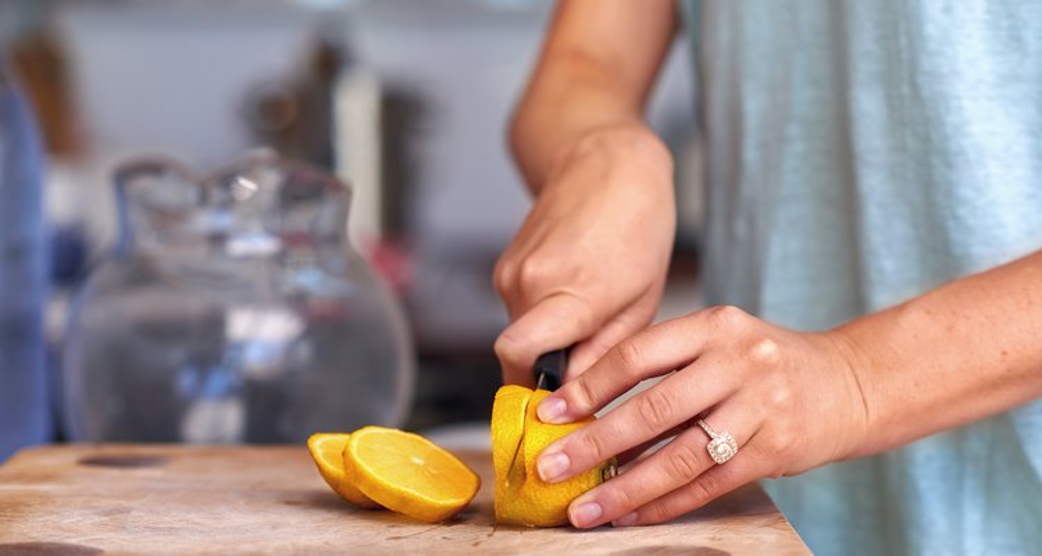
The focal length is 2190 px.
Query: From the image, estimate how long the lemon slice @ (409, 473) really is. Report lengths in cm.
Result: about 5.7 cm
Query: How wide is the lemon @ (524, 476) from the gripper's point of view in cm?
Result: about 6.0 cm
Query: Would a 30 cm slot accommodate the glass pitcher @ (234, 313) widthwise? Return a boolean.
Result: true
Query: what is distance of the glass pitcher @ (234, 313) to the camera
Report lengths in cm.
Result: about 111.3 cm
